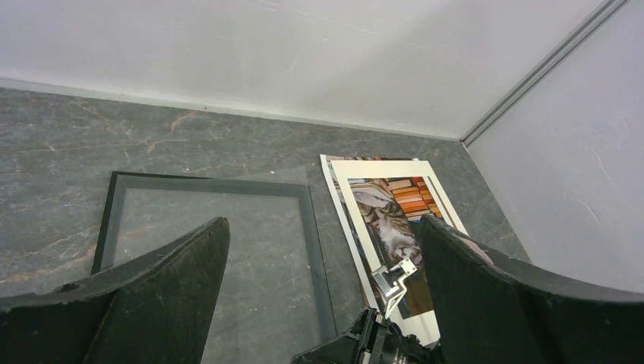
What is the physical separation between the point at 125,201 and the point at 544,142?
0.94 meters

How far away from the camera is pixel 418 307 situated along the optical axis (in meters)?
0.61

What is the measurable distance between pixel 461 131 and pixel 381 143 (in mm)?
320

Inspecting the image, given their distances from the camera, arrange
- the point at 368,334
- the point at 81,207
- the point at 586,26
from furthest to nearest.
the point at 586,26
the point at 81,207
the point at 368,334

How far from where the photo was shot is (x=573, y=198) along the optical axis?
0.77 m

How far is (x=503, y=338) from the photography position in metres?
0.08

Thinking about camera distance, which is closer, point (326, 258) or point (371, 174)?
point (326, 258)

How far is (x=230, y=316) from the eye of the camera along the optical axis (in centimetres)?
47.4

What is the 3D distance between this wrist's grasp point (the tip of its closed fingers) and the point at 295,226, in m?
0.46

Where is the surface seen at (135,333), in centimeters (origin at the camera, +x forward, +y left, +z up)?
(7.6, 4.5, -3.5)

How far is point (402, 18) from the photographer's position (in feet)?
2.12

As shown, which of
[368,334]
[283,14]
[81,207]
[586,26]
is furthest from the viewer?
[586,26]

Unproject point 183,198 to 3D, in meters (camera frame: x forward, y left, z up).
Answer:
(0.548, 0.241, -0.025)

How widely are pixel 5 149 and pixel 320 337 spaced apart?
0.55 m

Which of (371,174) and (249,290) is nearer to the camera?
(249,290)

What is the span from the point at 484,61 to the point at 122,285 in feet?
2.92

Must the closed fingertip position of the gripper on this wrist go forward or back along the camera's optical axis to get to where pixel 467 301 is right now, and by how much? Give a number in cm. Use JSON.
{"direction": "back", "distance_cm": 5.2}

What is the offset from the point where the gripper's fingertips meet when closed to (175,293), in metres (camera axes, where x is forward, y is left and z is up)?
(-0.054, 0.042, -0.014)

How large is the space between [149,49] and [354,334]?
1.883 feet

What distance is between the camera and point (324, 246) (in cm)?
60.3

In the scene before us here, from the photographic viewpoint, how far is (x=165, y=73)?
2.027 feet

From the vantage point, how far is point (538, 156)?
84.8 cm

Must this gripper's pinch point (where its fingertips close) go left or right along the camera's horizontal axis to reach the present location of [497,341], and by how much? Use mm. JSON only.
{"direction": "right", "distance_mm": 44}

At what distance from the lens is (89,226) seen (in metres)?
0.47

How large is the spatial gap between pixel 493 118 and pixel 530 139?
125 millimetres

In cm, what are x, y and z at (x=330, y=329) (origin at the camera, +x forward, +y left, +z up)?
(52.0, -0.5, -23.3)

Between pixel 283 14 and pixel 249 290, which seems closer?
pixel 249 290
